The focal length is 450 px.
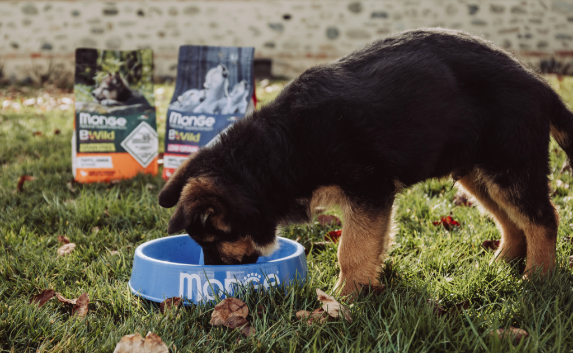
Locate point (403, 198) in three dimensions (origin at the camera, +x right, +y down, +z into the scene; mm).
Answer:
(945, 181, 3662)

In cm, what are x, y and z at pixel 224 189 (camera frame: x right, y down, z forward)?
(-30, 6, 216)

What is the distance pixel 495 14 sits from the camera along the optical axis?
1030 cm

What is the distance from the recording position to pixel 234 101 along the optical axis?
449 centimetres

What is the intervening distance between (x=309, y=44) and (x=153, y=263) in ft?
30.8

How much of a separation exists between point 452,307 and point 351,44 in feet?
31.0

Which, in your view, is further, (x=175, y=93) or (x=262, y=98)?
(x=262, y=98)

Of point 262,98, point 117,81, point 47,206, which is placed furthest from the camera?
point 262,98

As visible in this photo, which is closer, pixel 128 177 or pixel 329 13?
pixel 128 177

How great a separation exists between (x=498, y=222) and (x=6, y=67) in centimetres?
1224

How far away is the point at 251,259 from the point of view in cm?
242

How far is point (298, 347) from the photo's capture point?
6.08 feet

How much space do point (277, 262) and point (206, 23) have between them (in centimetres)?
967

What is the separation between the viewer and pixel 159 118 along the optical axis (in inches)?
268

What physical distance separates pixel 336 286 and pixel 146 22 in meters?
10.2

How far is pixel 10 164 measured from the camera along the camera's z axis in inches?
188

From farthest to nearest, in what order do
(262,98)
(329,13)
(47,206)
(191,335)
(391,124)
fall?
(329,13) → (262,98) → (47,206) → (391,124) → (191,335)

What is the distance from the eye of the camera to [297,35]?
10.9 m

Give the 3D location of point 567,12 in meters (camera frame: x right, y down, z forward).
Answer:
(6.32, -3.70, 10.16)

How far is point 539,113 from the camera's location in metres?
2.48

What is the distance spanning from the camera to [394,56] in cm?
251

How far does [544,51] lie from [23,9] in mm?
12389

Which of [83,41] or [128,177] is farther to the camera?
[83,41]
